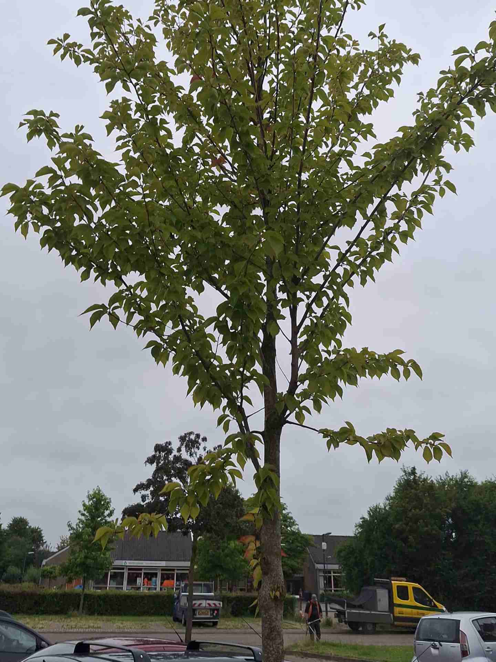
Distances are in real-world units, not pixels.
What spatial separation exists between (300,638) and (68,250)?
83.0 ft

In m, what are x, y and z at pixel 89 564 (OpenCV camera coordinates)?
(-8.89, 13.12, 35.16)

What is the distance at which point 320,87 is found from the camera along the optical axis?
4289 mm

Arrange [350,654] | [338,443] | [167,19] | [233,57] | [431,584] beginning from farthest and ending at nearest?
[431,584]
[350,654]
[167,19]
[233,57]
[338,443]

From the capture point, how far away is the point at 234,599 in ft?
128

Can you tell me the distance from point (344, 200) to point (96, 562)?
35.4 m

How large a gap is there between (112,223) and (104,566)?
3589cm

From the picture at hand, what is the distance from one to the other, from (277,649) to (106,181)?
8.93 feet

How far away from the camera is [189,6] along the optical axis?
416cm

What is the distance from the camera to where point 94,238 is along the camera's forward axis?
356 centimetres

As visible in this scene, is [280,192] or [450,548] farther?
[450,548]

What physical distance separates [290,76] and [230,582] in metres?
48.4

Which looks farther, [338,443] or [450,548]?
[450,548]

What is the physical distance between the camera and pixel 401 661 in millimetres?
16422

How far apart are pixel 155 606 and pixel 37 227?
40069 mm

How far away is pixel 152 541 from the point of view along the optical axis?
63.7 m

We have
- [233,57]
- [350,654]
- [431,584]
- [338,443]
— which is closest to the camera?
[338,443]

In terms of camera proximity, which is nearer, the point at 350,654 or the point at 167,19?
the point at 167,19

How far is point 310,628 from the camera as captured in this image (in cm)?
2109

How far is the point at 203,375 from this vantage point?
11.6 ft

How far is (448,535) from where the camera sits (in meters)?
33.2

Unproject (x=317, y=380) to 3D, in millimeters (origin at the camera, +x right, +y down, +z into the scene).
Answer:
(399, 285, 3586)

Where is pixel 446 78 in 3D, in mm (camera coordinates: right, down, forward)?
(1193, -1515, 3756)
